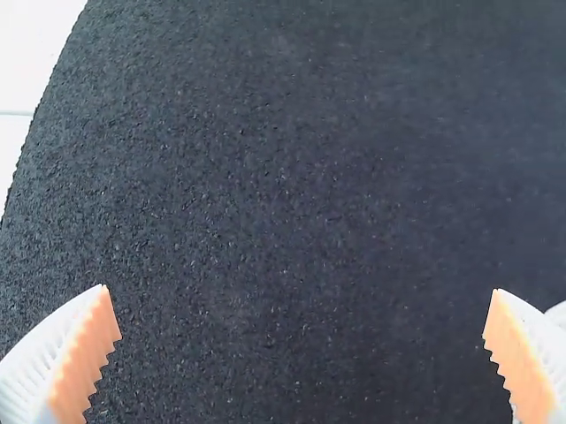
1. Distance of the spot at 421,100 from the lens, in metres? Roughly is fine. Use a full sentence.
The distance from the camera to the spot at 421,100 is 0.25 m.
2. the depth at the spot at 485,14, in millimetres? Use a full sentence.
From where the picture was taken, the spot at 485,14 is about 292 mm away.
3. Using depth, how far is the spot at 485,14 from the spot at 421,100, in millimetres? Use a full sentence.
The distance of the spot at 485,14 from the spot at 421,100 is about 111 mm.
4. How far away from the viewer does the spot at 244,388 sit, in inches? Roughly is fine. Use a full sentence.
Relative to the camera, the spot at 244,388 sits at a depth of 7 in.
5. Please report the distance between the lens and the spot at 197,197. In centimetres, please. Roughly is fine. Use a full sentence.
In camera coordinates, the spot at 197,197 has a depth of 21 cm.
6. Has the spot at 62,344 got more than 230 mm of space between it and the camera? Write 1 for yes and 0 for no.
0
